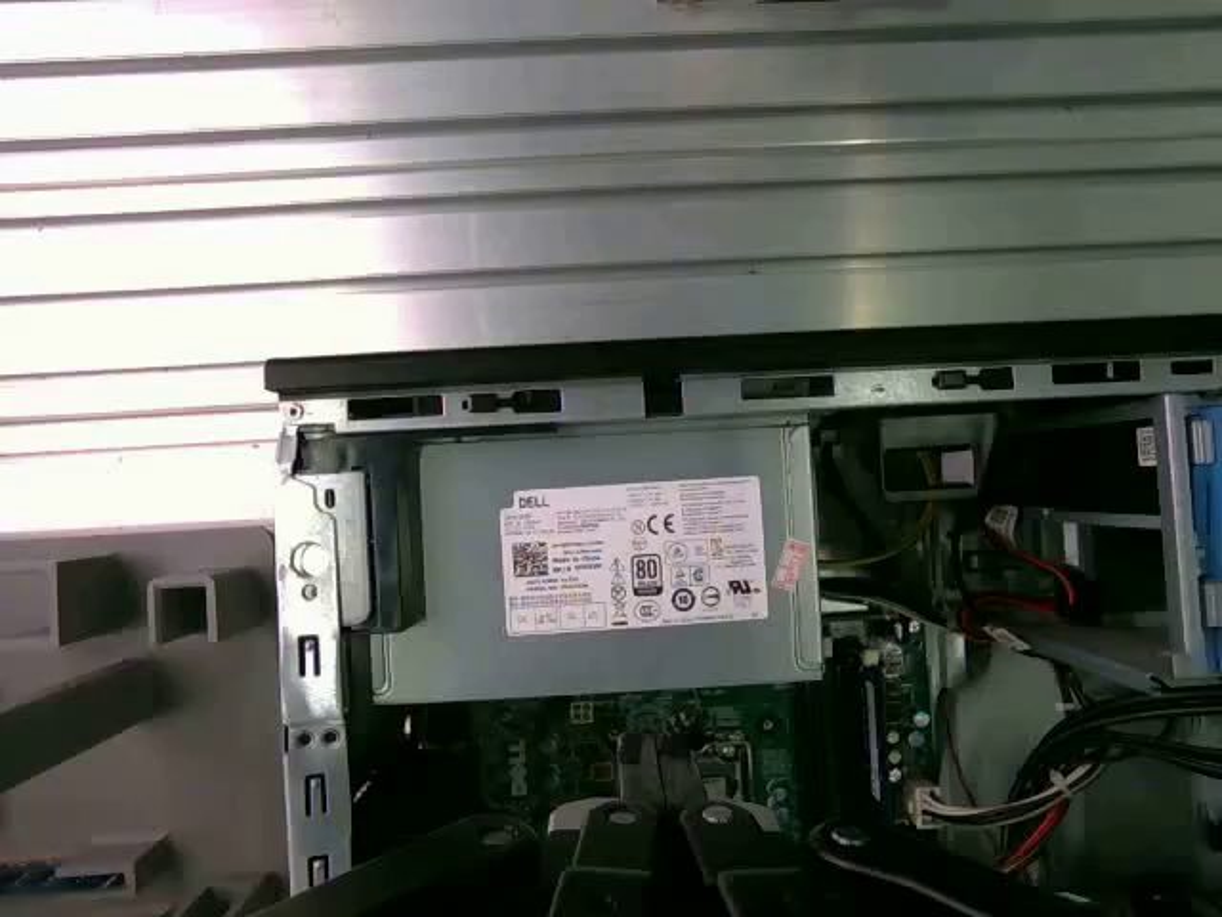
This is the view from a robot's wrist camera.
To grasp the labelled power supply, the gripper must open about eight centimetres.
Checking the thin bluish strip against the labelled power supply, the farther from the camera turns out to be the thin bluish strip.
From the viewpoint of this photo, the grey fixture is thirty-seven centimetres away.
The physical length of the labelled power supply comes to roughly eleven centimetres.
